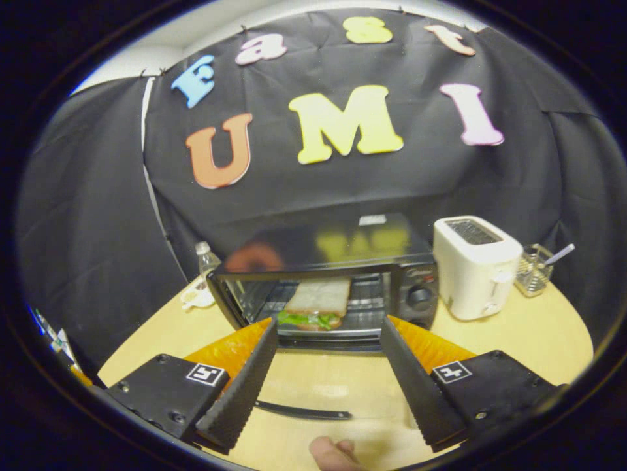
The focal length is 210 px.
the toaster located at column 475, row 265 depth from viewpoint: 10.4 inches.
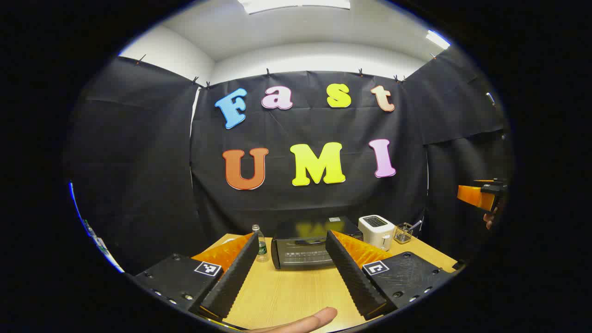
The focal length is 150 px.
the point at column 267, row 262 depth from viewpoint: 21.1 inches.
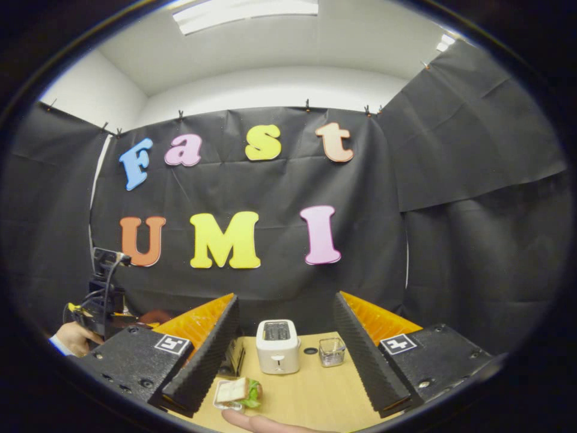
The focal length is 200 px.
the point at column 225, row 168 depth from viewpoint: 36.4 inches.
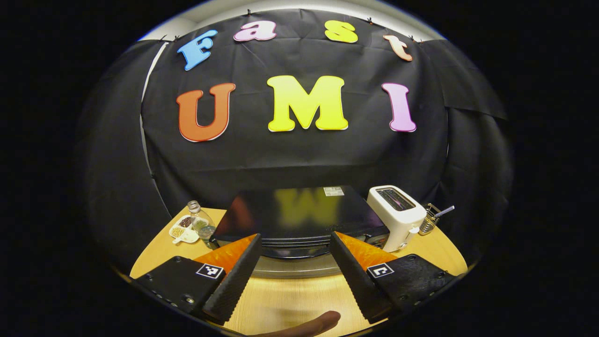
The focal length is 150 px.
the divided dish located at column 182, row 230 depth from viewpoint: 15.6 inches.
